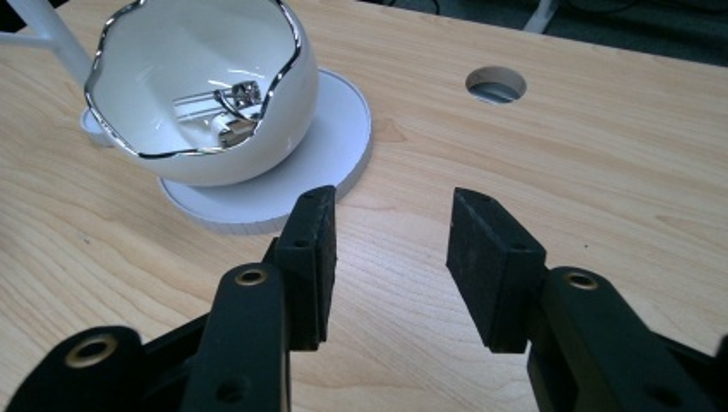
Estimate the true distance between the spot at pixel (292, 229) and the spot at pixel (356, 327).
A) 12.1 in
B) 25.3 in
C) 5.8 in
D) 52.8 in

C

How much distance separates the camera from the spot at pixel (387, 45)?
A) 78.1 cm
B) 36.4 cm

B

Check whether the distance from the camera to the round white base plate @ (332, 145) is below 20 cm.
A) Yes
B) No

B

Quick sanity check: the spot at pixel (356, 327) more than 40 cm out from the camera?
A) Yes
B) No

B

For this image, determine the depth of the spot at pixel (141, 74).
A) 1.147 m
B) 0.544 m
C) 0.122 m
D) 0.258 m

D

